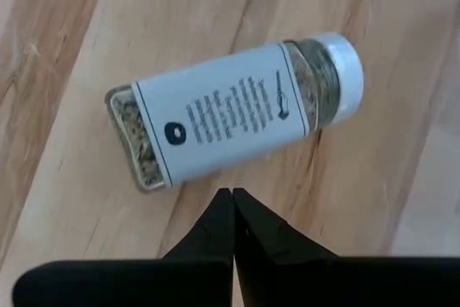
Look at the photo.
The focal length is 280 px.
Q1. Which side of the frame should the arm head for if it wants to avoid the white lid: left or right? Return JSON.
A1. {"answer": "left"}

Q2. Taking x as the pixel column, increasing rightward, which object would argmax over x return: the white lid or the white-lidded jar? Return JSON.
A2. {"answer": "the white lid"}

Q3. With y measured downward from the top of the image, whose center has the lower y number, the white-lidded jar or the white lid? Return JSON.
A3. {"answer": "the white lid"}

